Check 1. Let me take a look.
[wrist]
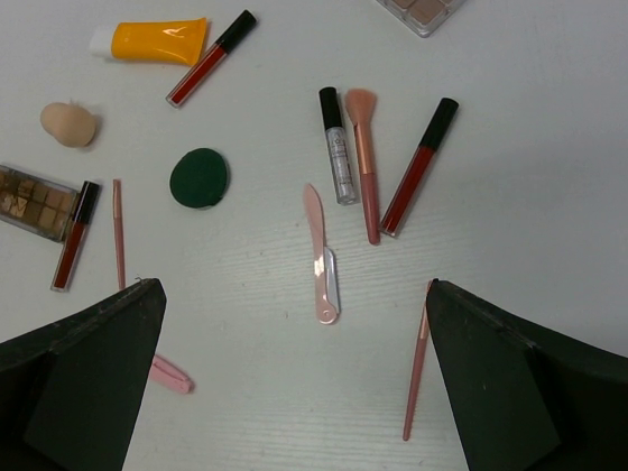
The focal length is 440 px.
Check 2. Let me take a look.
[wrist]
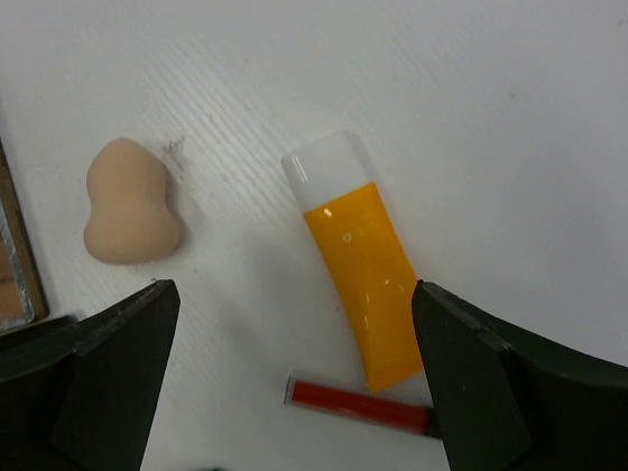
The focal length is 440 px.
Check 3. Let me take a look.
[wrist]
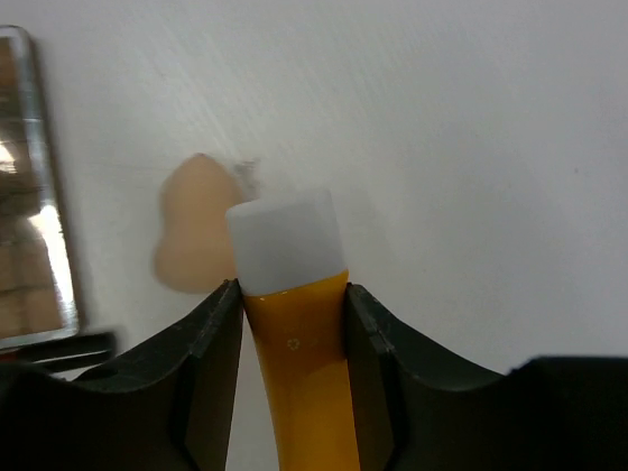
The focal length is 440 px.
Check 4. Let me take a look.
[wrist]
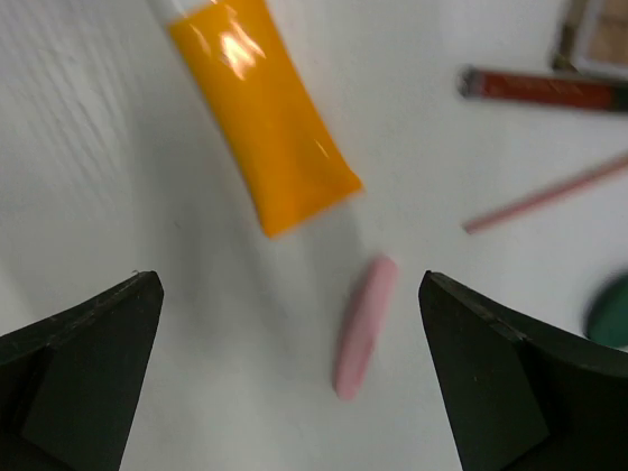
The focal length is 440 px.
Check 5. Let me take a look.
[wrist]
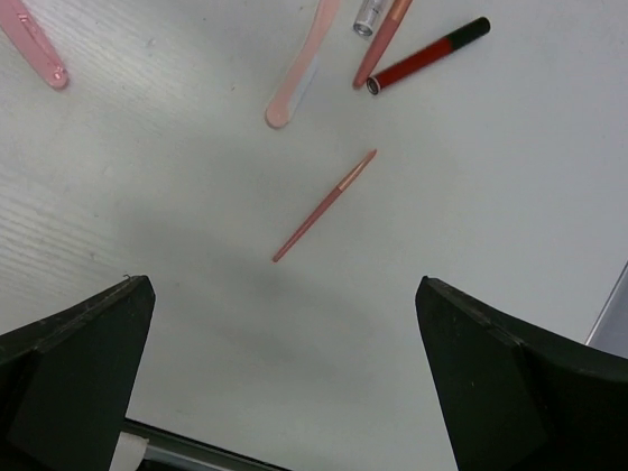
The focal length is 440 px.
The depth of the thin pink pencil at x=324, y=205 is thirty-one centimetres.
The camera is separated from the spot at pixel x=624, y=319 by forty-four centimetres.
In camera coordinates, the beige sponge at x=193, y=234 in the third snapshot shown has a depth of sixteen centimetres.
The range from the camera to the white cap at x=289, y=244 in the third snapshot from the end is thirteen centimetres.
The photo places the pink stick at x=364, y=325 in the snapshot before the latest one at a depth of twenty-two centimetres.
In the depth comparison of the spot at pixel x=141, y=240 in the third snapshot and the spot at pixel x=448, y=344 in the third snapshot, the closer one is the spot at pixel x=141, y=240 in the third snapshot.
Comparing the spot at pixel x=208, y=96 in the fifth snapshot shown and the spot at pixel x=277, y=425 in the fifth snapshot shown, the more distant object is the spot at pixel x=277, y=425 in the fifth snapshot shown.
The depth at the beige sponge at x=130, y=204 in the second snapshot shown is eighteen centimetres.
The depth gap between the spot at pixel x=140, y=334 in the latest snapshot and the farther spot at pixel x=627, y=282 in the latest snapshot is thirty centimetres.
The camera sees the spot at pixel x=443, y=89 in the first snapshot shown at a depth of thirty-two centimetres.
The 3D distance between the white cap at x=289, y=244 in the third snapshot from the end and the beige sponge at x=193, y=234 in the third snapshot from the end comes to five centimetres.
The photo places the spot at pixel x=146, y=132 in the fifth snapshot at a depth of twenty-six centimetres.
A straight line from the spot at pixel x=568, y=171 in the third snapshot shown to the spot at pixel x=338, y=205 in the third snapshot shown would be twelve centimetres long.
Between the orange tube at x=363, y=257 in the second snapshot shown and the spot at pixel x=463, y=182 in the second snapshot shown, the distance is six centimetres.
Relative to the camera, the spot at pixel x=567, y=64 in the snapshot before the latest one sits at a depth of nineteen centimetres.
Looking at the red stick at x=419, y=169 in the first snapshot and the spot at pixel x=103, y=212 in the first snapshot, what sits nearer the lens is the red stick at x=419, y=169 in the first snapshot.
